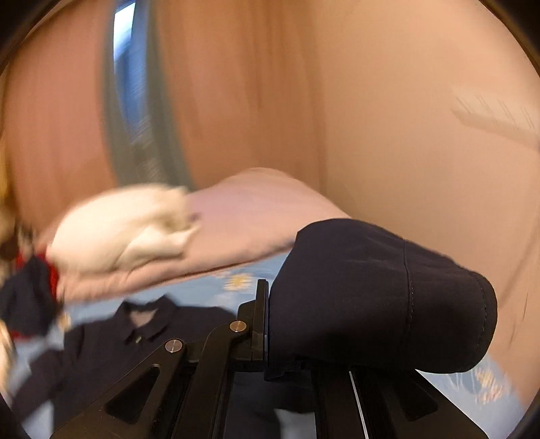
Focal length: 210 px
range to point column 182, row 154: 0.959m
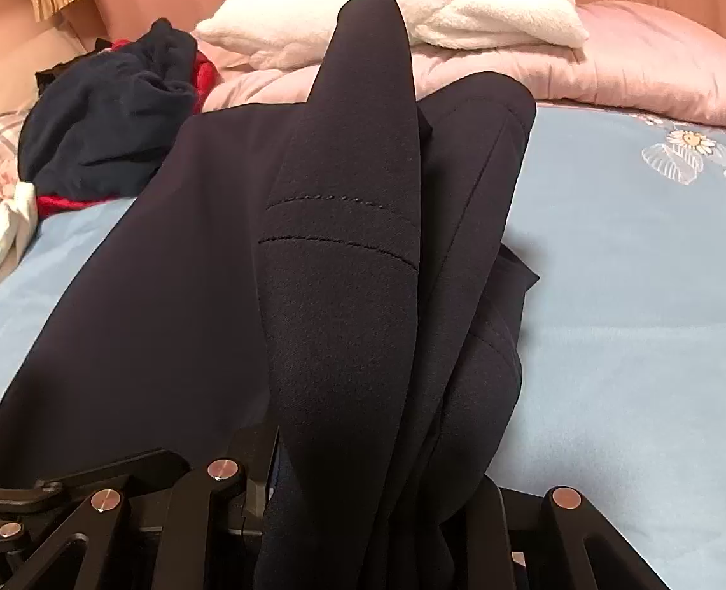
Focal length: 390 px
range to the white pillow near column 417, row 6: 0.337m
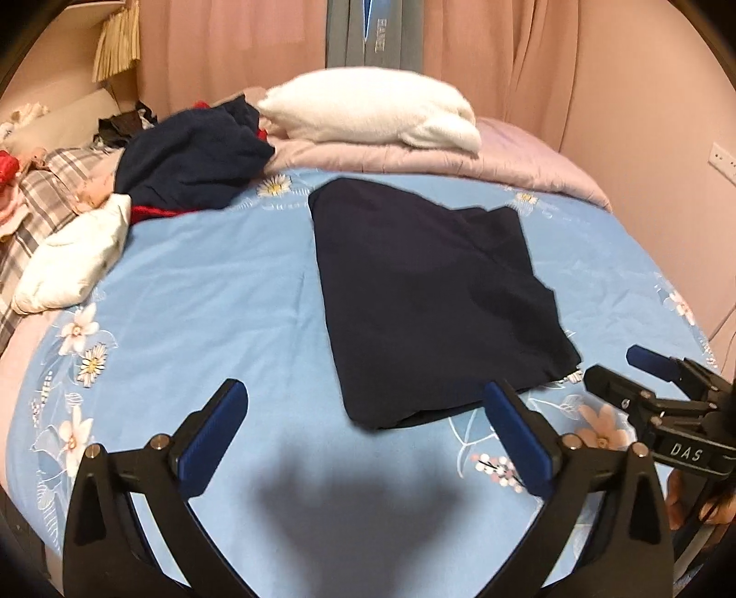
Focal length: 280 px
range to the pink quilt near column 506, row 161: 0.597m
